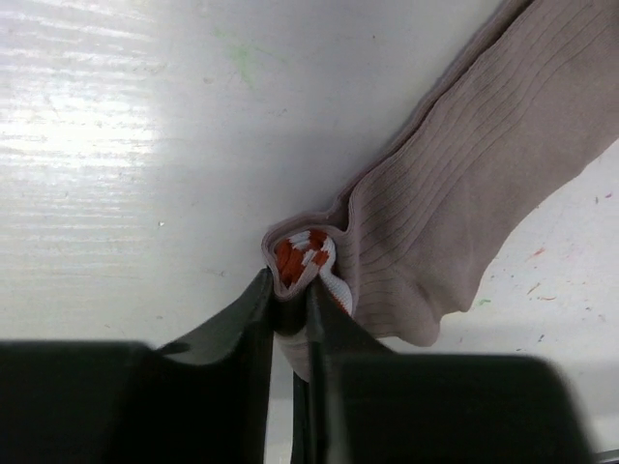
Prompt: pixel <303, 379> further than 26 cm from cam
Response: No

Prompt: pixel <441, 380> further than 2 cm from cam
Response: Yes

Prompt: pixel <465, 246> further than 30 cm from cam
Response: No

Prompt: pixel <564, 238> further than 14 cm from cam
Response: Yes

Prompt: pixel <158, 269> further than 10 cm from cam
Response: Yes

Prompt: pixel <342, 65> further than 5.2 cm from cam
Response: Yes

